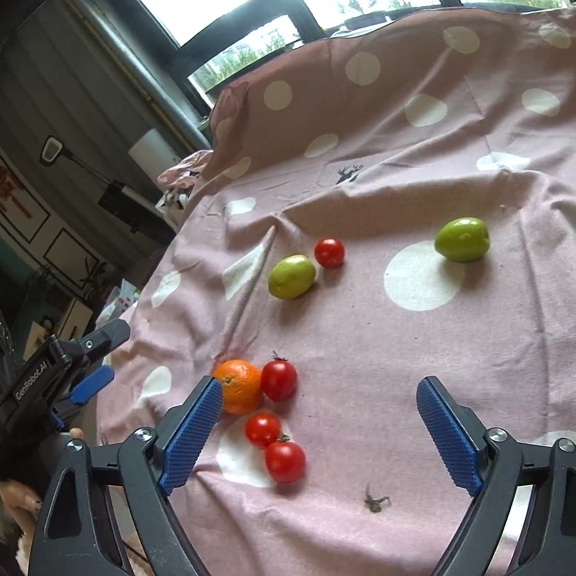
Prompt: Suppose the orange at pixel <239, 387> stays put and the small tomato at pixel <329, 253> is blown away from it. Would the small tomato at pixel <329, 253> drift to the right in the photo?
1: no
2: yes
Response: 2: yes

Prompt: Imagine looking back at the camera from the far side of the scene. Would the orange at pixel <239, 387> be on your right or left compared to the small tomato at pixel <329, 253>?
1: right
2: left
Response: 1: right

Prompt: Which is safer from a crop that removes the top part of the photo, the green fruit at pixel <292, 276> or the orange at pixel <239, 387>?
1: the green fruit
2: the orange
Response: 2: the orange

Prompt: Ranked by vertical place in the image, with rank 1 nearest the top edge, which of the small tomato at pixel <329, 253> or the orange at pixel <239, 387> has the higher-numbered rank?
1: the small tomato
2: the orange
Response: 2: the orange

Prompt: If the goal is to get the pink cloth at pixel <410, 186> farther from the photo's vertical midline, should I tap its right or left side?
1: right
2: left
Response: 2: left

